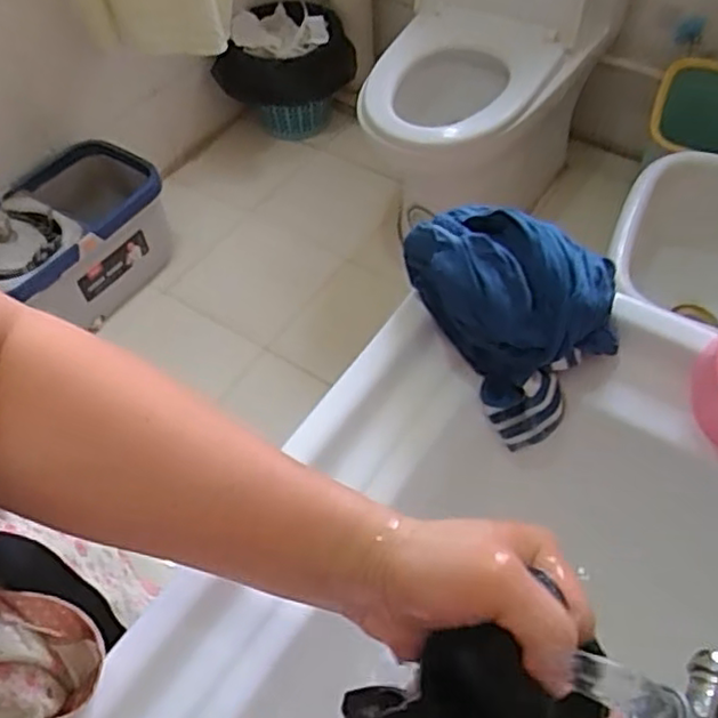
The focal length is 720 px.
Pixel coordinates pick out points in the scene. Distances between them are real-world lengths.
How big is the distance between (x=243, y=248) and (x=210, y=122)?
367mm

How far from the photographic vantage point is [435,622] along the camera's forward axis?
0.303m

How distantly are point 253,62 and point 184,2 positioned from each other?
0.395 metres

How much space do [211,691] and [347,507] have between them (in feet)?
0.600

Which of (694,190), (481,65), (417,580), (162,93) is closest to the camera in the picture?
(417,580)

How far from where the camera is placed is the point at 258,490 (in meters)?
0.313

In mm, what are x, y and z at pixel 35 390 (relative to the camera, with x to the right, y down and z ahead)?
(-132, 13, 298)

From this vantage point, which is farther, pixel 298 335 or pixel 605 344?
pixel 298 335

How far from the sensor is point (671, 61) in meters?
1.537

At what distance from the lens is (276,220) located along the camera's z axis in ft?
5.982

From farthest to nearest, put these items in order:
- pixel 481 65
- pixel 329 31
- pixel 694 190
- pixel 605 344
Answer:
pixel 329 31 > pixel 481 65 > pixel 694 190 > pixel 605 344

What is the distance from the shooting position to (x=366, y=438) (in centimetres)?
54.0

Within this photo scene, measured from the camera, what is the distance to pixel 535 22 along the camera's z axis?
1548 millimetres

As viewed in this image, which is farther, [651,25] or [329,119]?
[329,119]

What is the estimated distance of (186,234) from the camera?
1.931 metres

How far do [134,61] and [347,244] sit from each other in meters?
0.621

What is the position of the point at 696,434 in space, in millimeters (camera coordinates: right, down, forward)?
(239, 53, 500)

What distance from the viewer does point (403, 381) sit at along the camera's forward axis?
54.4 centimetres

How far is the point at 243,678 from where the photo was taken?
42.7 centimetres

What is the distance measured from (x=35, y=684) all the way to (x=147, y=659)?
0.234 ft

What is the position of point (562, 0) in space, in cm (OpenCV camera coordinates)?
(43.6, -76.9, 149.8)

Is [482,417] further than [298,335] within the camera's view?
No

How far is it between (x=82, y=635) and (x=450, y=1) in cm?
157.3
